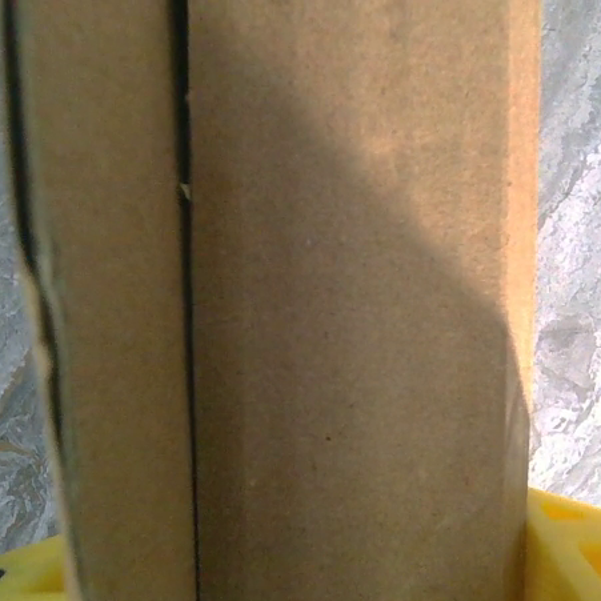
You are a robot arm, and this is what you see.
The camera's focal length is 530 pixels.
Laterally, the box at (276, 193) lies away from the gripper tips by 11 mm to the left.
